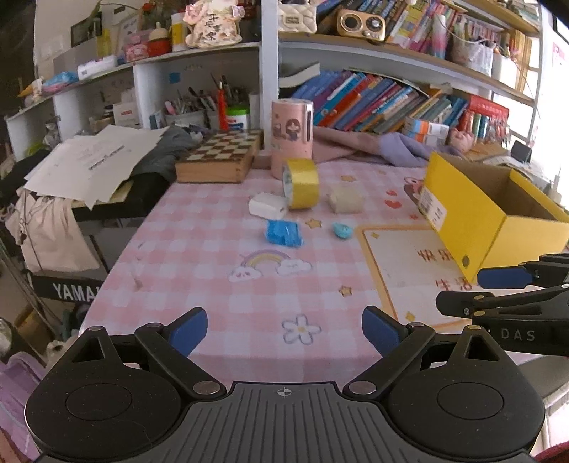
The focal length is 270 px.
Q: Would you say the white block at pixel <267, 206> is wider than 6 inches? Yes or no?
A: no
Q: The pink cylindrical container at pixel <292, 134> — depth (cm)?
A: ~47.6 centimeters
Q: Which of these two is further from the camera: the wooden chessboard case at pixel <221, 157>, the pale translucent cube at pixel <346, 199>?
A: the wooden chessboard case
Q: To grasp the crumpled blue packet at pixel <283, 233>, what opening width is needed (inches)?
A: ~1.9 inches
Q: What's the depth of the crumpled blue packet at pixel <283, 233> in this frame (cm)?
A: ~36.9 centimeters
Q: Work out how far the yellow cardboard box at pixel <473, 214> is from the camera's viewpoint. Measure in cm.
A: ~30.4 centimeters
